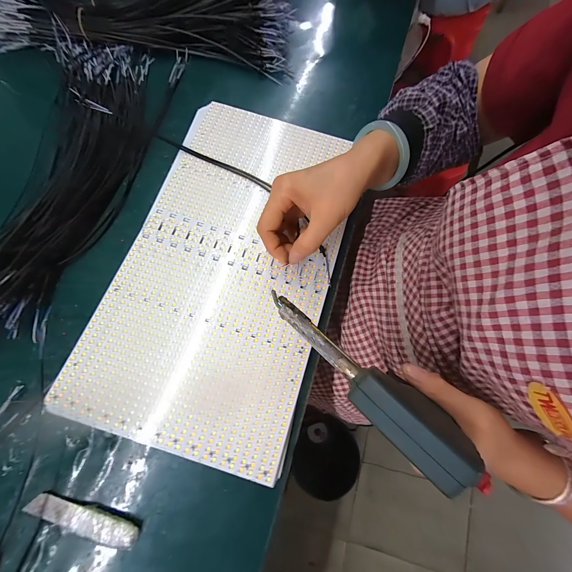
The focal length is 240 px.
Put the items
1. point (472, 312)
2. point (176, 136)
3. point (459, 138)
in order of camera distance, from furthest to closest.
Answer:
point (176, 136)
point (459, 138)
point (472, 312)

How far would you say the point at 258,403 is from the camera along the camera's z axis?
9.78 inches

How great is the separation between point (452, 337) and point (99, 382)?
0.377m

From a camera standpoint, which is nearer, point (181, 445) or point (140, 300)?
point (181, 445)

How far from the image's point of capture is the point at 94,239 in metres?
0.305

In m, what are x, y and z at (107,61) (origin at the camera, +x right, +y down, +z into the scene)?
(-0.274, -0.345, 0.376)

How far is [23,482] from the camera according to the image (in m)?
0.234

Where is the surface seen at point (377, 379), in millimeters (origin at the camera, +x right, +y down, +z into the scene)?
(63, 65, 170)

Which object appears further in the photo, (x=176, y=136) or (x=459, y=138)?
(x=176, y=136)

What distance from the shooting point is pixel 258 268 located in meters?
0.288

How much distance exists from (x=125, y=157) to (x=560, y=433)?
52.0 centimetres

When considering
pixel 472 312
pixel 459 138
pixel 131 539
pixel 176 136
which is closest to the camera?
pixel 472 312

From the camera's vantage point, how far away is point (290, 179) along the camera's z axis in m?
0.220

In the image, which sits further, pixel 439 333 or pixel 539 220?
pixel 439 333

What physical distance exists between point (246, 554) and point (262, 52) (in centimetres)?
64.7

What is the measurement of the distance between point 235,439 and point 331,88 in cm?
52.3

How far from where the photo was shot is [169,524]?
0.233m

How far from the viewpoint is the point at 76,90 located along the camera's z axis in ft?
1.119

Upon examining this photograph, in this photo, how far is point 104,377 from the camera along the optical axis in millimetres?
247

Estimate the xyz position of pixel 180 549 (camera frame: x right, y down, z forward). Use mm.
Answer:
(-98, 246, 228)

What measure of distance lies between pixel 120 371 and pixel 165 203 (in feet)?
0.659

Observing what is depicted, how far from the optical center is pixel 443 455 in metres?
0.148

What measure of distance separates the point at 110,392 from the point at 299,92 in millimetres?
490
